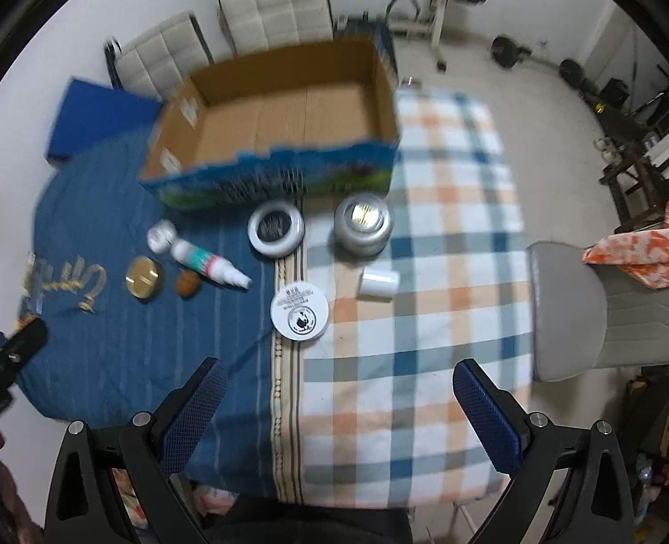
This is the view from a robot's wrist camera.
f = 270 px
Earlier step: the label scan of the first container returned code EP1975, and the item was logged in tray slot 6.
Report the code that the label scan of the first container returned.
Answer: The label scan returned code EP1975.
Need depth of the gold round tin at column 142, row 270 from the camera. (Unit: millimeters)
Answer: Approximately 344 mm
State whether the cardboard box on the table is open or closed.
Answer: Open at the top
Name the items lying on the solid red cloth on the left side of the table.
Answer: That cloth is blue, not red.
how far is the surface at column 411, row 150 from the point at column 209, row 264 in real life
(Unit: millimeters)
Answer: Approximately 329 mm
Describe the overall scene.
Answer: A table covered with a blue striped cloth and a checked cloth holds an open cardboard box and several small containers, including round tins and a small bottle. Chairs stand around the table, and a barbell is on the floor in the background. Two dark gripper fingers with blue pads reach in from the bottom of the view.
